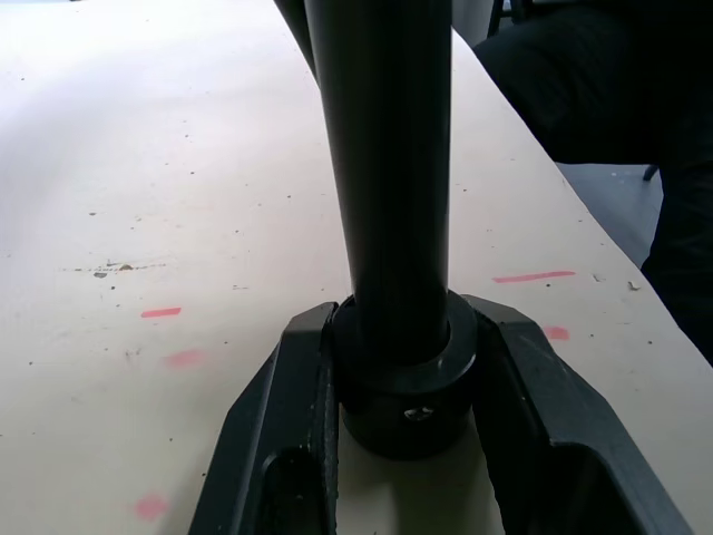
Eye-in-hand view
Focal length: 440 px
### Distance of the base cap located at <392, 372> from the lens in millimetres? Roughly is fine.
74 millimetres

### Is the point at <256, 394> nearer to the camera than the point at <602, 329>, or the other way round?
the point at <256, 394>

### Which one is more in the foreground, the point at <277, 240> or the point at <439, 516>?
the point at <439, 516>

### which is deeper the point at <365, 485> or the point at <51, 260>
the point at <51, 260>

### Could you tell me how far apart the point at <51, 260> and the base cap located at <392, 372> really are in millimetres? Roughly is fine.
128 millimetres

### Tell me how far into the scene the point at <142, 488> sits, measured from the camera. (Unit: millimetres) Roughly is fine.
85 millimetres

### Using depth, how far is the point at <277, 240> from the point at <365, 485> in millimetres? Roughly is fine.
79 millimetres

### What's the straight distance from the point at <439, 516> over to the point at <602, 329> in millimetres? Roughly is fine.
59 millimetres

